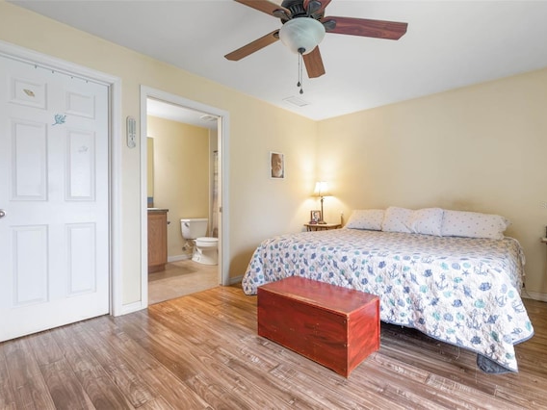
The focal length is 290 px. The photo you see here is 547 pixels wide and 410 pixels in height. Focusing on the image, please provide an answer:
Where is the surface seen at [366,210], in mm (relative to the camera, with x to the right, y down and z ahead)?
(1280, 73, 3995)

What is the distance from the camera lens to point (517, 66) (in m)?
2.95

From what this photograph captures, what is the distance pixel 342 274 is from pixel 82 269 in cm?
217

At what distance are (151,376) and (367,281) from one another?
156 cm

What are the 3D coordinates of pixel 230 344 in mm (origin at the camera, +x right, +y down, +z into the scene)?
(-309, 997, 2048)

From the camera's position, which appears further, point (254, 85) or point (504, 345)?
point (254, 85)

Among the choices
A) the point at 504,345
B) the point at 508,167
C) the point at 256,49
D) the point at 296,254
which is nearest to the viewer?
the point at 504,345

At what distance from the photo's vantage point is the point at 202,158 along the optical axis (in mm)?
5406

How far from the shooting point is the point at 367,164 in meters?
4.30

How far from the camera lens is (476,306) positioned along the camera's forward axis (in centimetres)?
175

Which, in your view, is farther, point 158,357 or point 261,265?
point 261,265

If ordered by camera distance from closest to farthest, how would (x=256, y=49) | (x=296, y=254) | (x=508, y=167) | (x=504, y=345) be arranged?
(x=504, y=345), (x=256, y=49), (x=296, y=254), (x=508, y=167)

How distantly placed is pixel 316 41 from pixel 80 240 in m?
2.37

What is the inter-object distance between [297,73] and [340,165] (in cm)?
189

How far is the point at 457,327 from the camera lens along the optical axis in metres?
1.81

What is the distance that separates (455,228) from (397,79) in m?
1.75

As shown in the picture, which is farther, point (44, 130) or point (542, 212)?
point (542, 212)

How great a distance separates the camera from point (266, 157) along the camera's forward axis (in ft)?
13.2

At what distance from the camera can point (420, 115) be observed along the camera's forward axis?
3790 mm

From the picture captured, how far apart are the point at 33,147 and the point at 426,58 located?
3.45 meters

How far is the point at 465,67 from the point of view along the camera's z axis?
2.94 m

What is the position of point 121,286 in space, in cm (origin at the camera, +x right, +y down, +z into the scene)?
(-138, 74, 257)

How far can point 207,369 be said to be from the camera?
1.74 metres
